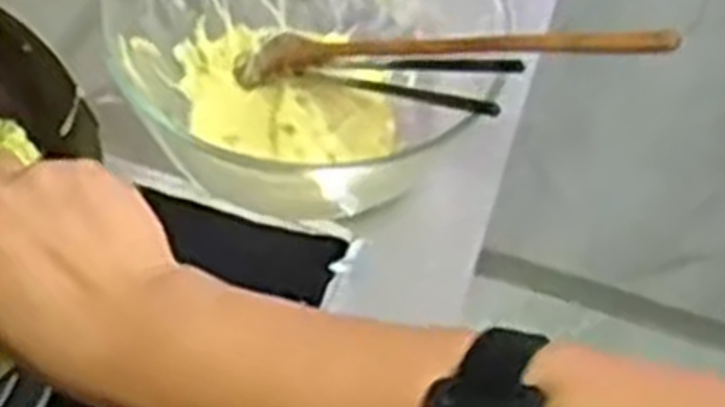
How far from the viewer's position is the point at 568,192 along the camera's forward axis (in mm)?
1513

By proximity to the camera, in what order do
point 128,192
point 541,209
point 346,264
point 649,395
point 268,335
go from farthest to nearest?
point 541,209
point 346,264
point 128,192
point 268,335
point 649,395

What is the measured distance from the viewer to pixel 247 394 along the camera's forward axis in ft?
1.324

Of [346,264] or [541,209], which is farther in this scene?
[541,209]

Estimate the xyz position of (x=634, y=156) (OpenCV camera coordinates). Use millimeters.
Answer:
(317, -56, 1443)

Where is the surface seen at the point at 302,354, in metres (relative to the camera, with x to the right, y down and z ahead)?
(-0.020, 0.050, 0.404)

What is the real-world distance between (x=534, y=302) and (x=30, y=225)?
1253 mm

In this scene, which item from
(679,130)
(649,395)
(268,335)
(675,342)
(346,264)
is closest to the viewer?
(649,395)

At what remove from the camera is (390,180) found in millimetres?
781

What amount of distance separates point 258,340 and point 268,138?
0.450m

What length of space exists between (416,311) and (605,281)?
33.58 inches

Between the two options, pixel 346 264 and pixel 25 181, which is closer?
pixel 25 181

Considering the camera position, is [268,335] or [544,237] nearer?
[268,335]

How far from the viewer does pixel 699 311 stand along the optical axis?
5.276 ft

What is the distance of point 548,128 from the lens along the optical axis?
144.9 centimetres

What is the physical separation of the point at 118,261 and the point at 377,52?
420 millimetres

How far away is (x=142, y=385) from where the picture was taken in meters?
0.414

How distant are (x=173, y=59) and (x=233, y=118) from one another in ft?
0.202

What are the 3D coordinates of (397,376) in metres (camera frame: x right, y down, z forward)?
(0.011, 0.056, 0.395)

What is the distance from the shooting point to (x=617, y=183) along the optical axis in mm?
1482

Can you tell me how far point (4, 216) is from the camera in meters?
0.441

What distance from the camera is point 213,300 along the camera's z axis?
0.420m

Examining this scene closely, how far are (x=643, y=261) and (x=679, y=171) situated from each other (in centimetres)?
16.3
